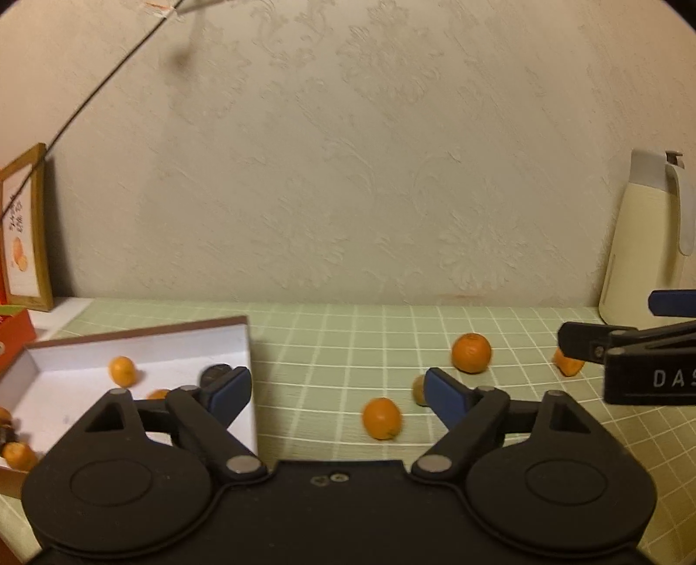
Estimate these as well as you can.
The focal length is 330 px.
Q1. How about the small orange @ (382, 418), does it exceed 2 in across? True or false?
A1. False

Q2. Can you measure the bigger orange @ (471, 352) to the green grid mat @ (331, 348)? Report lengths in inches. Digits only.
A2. 6.1

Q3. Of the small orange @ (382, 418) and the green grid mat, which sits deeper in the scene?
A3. green grid mat

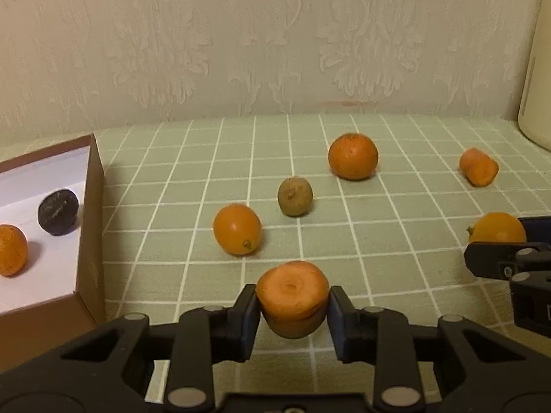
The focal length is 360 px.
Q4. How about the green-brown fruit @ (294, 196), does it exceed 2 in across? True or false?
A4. False

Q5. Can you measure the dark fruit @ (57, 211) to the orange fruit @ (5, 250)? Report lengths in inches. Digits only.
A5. 2.2

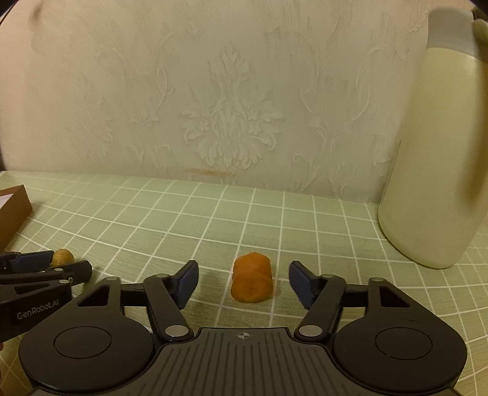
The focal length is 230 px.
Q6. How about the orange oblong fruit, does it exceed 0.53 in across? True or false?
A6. True

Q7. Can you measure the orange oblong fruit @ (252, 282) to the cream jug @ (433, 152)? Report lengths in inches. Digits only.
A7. 7.5

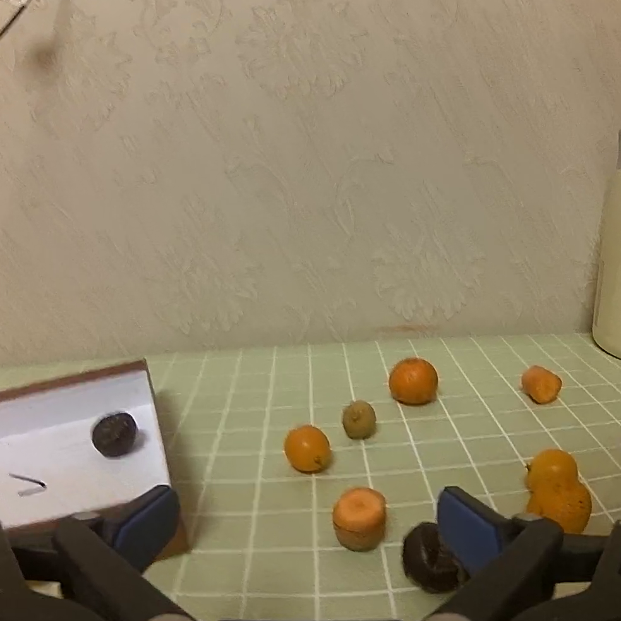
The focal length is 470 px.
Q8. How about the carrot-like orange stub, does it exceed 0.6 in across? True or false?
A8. True

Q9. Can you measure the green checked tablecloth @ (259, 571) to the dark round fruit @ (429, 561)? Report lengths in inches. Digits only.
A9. 3.6

